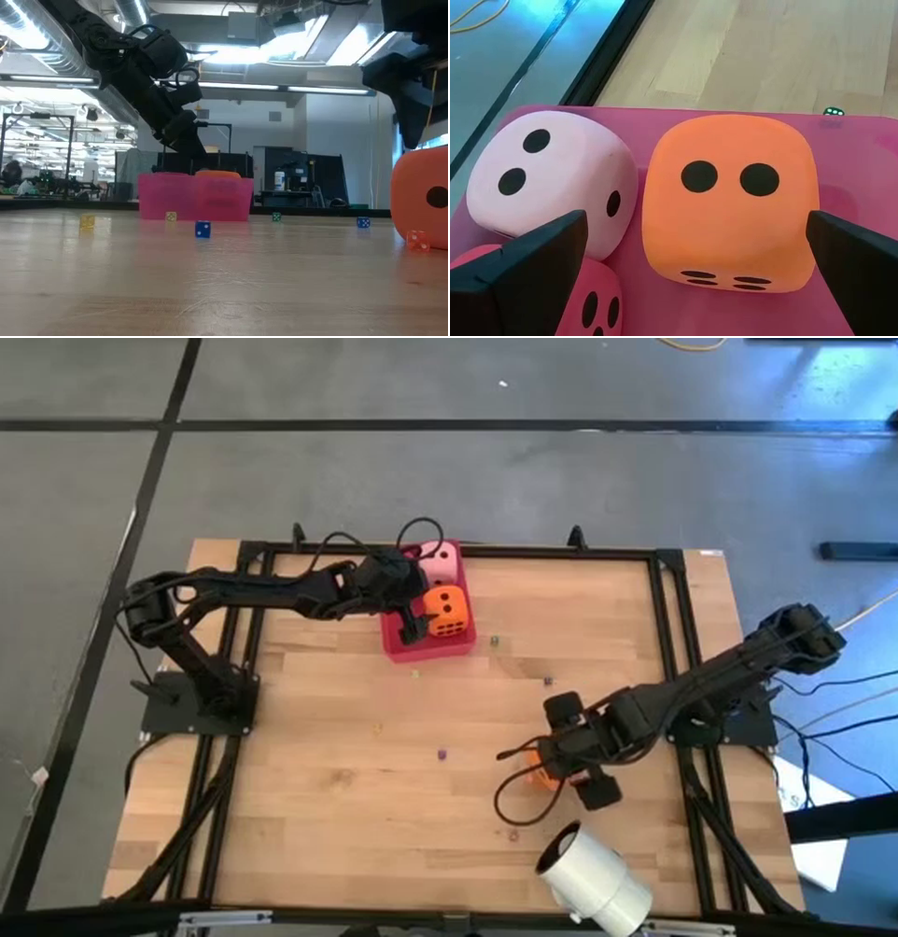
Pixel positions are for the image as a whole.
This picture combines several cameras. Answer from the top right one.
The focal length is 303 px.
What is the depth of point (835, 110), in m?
0.242
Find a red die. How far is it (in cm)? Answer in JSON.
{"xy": [589, 298], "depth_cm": 15.0}
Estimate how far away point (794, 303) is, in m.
0.191
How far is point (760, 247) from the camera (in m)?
0.124
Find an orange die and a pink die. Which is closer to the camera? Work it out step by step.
Orange die: pixel (730, 214), depth ~ 13.2 cm
Pink die: pixel (546, 180), depth ~ 16.3 cm
Comparison: 13.2 < 16.3
Closer: orange die
